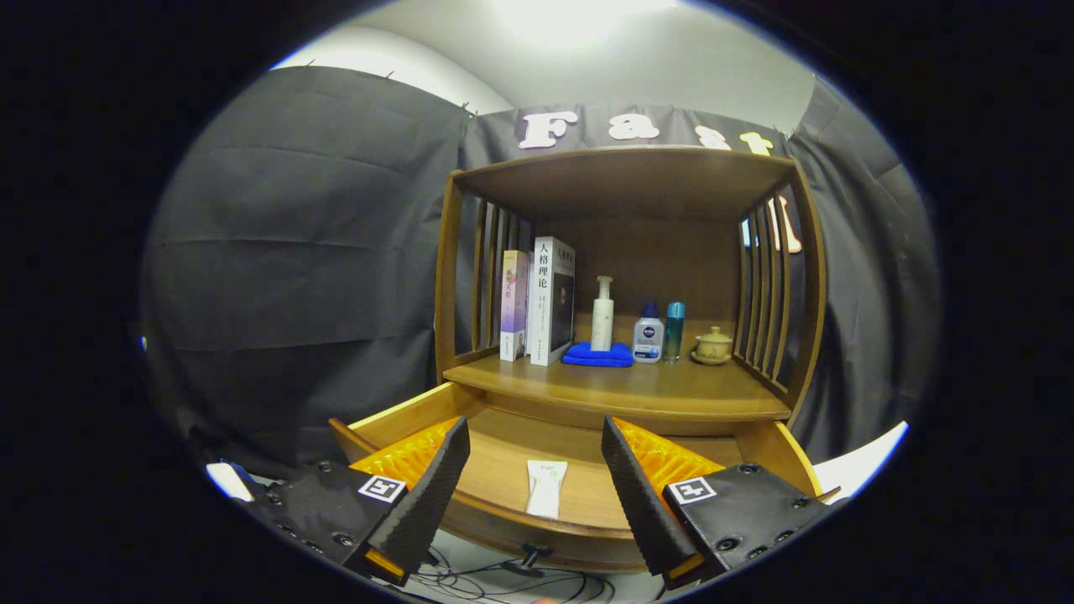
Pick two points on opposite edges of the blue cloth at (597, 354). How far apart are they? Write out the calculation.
Actual size ≈ 12.8 cm
Edges: (565, 354), (631, 355)
Size in the image = √((631 − 565)² + (355 − 354)²) = 66 px
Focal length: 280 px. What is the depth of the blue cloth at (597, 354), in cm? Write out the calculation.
Distance = focal length × actual size ÷ size in the image = 280 × 12.8 ÷ 66 = 54.3 cm
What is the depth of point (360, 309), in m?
0.78
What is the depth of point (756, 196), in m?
0.34
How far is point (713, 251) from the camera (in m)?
0.56
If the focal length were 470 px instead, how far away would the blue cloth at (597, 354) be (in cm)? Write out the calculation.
Distance = focal length × actual size ÷ size in the image = 470 × 12.8 ÷ 66 = 91.2 cm
